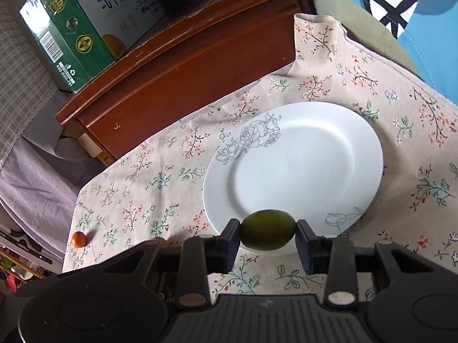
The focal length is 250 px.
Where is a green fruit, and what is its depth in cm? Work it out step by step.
Pixel: (268, 234)
Endpoints: (268, 209), (268, 251)
Apparent size = 251 - 209 = 42 px
True size ≈ 2.4 cm
Distance from the camera = focal length * true size / apparent size = 250 * 2.4 / 42 = 14.3 cm
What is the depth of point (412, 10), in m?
0.138
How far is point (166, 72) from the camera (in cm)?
35.7
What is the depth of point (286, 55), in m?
0.387
